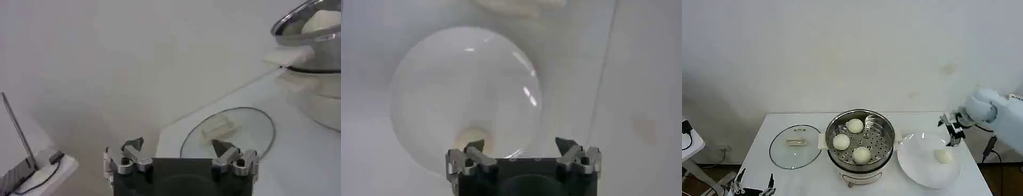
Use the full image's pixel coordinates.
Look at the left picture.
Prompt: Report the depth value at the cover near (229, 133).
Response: about 507 mm

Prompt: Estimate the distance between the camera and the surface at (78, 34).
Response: about 685 mm

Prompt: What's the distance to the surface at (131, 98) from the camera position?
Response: about 780 mm

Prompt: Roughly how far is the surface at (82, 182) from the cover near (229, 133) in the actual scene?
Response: about 953 mm

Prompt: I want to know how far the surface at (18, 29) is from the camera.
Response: about 694 mm

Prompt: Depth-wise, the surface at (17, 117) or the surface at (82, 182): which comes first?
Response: the surface at (17, 117)

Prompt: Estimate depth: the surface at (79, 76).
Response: about 756 mm

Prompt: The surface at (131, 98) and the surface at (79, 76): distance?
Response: about 239 mm

